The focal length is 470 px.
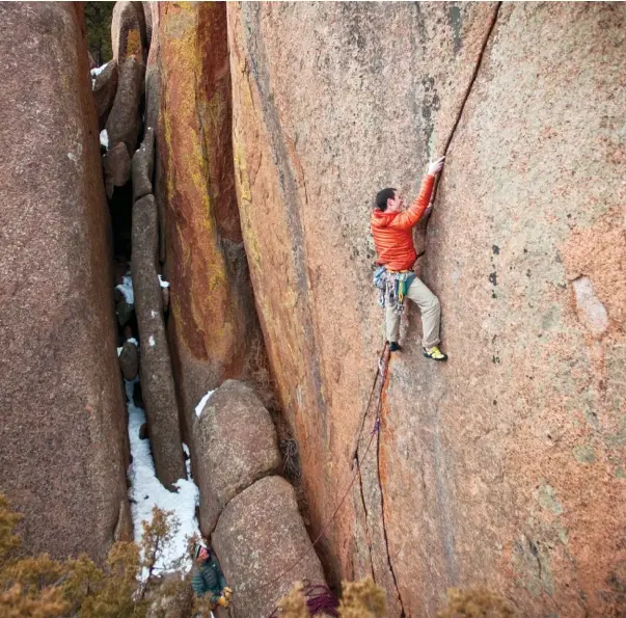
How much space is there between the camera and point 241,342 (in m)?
10.1

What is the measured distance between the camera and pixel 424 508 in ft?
17.0

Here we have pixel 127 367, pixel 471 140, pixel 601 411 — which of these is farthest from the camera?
pixel 127 367

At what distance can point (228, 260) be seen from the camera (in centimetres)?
1004

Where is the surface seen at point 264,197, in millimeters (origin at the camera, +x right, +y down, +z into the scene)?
(-853, -1942, 8211)

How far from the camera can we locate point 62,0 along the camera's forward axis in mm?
8992

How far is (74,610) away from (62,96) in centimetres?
813

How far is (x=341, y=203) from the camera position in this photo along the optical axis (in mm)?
5906

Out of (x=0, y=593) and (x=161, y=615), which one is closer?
(x=0, y=593)

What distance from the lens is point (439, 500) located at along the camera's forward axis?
493 centimetres

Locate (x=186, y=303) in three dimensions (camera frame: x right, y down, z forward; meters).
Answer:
(-2.76, -0.11, 10.25)

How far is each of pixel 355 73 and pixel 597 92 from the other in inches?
111

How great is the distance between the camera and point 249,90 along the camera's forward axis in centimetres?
797

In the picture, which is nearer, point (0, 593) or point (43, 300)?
point (0, 593)

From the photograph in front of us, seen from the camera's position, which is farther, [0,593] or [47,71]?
[47,71]

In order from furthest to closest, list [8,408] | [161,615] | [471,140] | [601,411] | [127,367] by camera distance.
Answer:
1. [127,367]
2. [8,408]
3. [161,615]
4. [471,140]
5. [601,411]

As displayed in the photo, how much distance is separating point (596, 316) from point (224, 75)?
9.06 meters

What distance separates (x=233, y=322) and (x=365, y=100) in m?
5.95

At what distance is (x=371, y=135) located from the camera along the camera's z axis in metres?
5.21

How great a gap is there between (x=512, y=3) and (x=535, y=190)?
1471 mm

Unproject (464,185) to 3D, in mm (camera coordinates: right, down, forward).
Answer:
(1367, -1114, 4234)

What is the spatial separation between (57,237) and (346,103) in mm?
5402

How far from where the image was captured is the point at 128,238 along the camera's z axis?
12.0 metres
